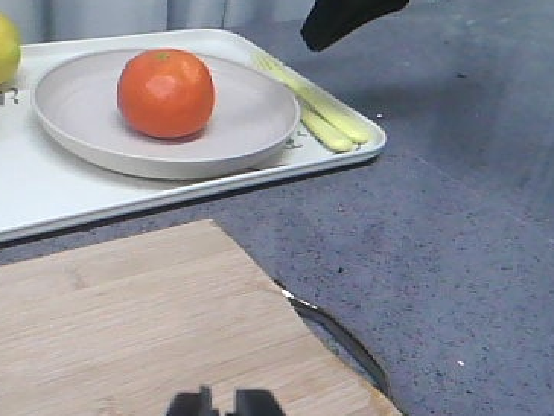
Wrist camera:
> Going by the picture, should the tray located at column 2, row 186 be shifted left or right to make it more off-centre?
left
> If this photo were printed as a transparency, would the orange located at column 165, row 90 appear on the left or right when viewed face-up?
left
